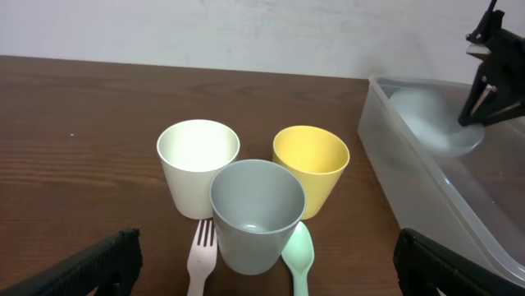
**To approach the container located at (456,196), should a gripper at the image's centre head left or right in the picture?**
right

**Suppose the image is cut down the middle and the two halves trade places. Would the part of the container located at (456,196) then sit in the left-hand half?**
yes

